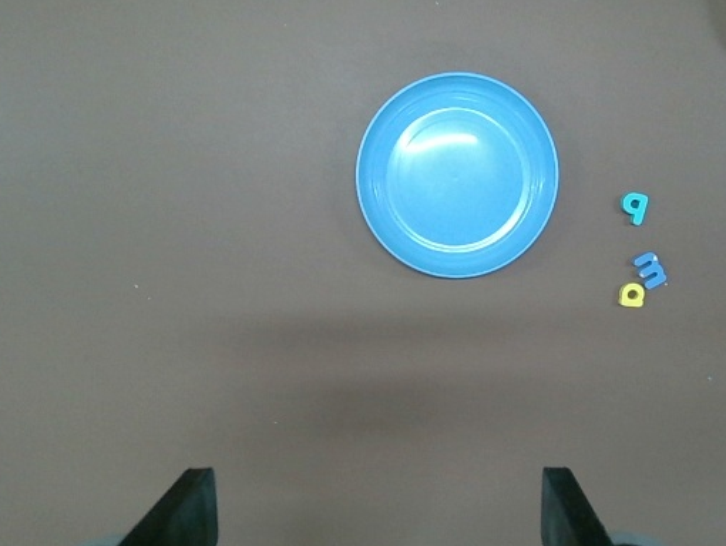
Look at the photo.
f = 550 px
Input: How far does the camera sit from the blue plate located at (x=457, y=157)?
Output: ~54.9 cm
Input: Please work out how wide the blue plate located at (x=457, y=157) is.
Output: ~19.6 cm
